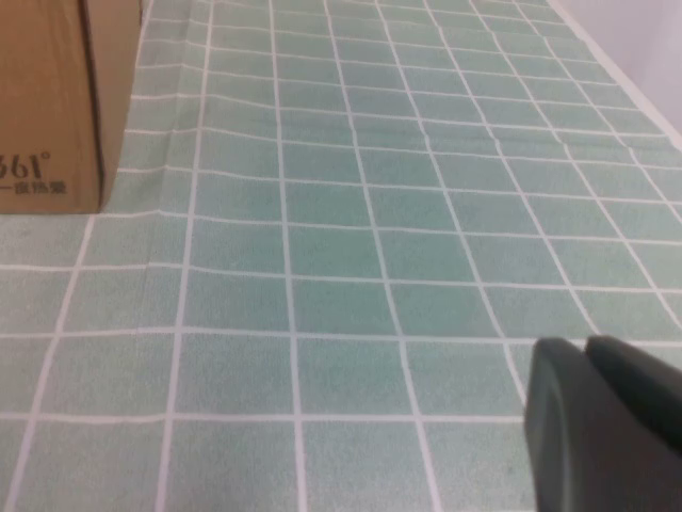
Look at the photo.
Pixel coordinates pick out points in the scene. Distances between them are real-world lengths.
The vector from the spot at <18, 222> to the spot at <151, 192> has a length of 6.5 centimetres.
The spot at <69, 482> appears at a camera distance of 22.2 centimetres.
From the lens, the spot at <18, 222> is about 31.0 centimetres away.
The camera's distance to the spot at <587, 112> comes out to 47.7 centimetres.
